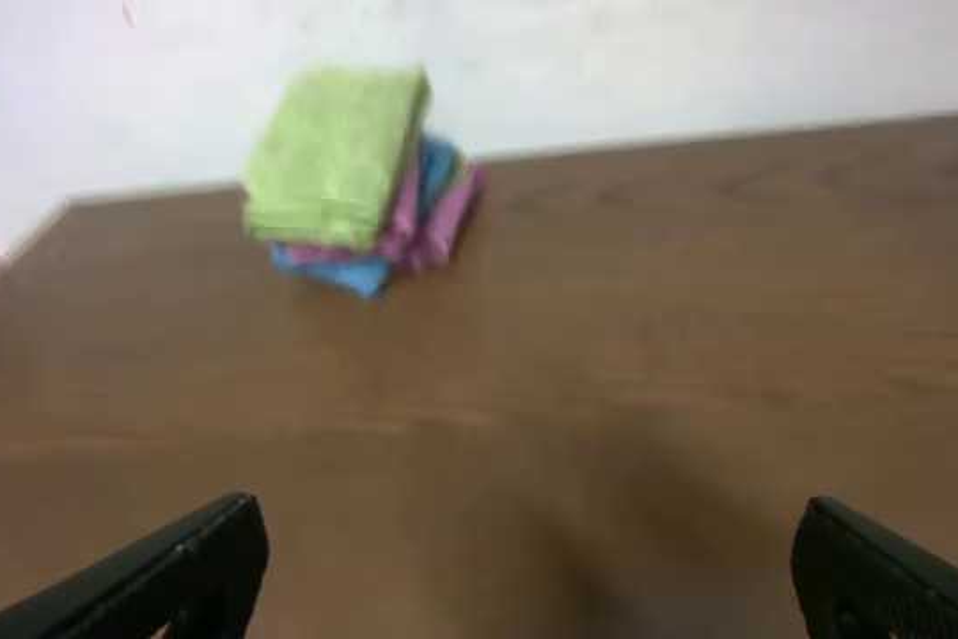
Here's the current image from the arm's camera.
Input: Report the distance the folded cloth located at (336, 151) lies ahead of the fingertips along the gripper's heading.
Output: 0.356 m
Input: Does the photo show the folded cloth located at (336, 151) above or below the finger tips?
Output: Above
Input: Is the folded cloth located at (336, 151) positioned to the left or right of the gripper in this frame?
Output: Left
